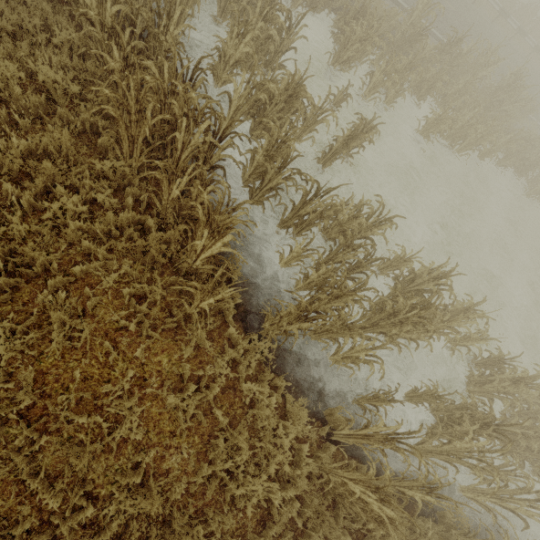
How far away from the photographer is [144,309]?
4259mm

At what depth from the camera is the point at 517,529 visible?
22.3ft

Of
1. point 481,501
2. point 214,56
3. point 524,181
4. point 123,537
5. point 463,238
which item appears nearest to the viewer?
point 123,537

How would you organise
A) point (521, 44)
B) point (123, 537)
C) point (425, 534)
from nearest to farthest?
point (123, 537), point (425, 534), point (521, 44)

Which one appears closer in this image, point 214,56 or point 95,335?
point 95,335

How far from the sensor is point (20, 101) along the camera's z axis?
4441 mm

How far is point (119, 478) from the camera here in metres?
3.57

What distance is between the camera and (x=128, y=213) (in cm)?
454

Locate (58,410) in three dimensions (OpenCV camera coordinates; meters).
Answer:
(-2.48, 1.65, 3.42)

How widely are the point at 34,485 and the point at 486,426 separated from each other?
296 inches

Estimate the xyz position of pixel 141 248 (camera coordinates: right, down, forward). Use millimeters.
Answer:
(-1931, -317, 4436)

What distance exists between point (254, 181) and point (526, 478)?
303 inches

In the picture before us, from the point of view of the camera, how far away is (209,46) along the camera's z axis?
7390 millimetres

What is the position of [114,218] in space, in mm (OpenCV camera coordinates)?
(-2373, -781, 4508)

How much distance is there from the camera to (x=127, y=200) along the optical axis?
15.5 feet

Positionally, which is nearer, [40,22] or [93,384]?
[93,384]

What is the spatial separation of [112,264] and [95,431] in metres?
2.28

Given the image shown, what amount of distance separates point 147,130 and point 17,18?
3365mm

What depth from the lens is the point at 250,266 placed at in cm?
574

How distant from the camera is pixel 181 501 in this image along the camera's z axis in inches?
156

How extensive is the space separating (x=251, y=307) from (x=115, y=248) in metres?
2.44

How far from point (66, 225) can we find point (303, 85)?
5329 mm

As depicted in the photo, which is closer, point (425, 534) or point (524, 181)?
point (425, 534)
